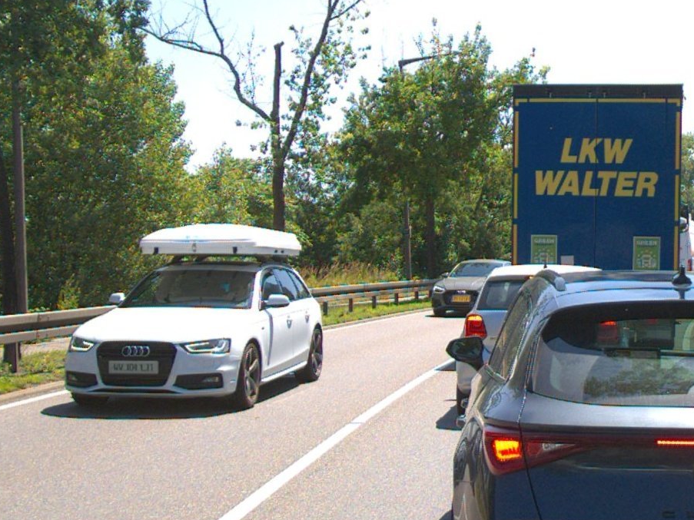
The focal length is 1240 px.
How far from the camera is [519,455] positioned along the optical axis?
4.04 metres

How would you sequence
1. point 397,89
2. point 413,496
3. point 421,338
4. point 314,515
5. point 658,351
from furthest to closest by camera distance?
point 397,89 > point 421,338 > point 413,496 > point 314,515 > point 658,351

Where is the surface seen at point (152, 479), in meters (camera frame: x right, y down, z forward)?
(-1.31, 1.42, 8.69)

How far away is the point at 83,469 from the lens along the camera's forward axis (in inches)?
356

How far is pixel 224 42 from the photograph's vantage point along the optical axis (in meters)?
27.2

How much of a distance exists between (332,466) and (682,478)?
560 centimetres

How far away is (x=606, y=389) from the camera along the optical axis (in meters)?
3.99

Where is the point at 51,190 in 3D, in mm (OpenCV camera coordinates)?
(-6845, -1560, 30181)

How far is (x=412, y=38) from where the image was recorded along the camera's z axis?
40.4m

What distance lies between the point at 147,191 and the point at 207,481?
890 inches

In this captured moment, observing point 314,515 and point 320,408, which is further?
point 320,408

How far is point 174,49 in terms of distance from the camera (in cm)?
2654

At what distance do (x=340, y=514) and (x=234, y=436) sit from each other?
334 centimetres

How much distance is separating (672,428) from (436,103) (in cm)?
3560

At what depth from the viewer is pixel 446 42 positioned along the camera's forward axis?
134 ft

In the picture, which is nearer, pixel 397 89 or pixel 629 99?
pixel 629 99

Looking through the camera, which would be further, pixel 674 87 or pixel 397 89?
pixel 397 89

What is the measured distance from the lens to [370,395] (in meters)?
13.8

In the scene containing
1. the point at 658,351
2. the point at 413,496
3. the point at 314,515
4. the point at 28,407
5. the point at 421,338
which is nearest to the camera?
the point at 658,351

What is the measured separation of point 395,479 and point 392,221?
46.2 metres

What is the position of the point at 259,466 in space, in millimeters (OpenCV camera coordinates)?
(-634, 1441, 9255)

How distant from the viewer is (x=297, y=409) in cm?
1262

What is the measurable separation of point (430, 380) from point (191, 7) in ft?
45.3
